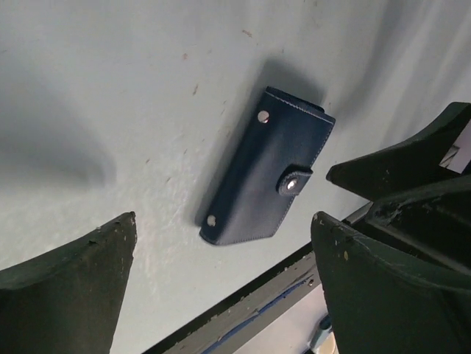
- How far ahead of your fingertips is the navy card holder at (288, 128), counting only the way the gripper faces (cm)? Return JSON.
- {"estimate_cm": 6.4}
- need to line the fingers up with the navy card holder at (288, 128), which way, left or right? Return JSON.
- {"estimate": "right"}
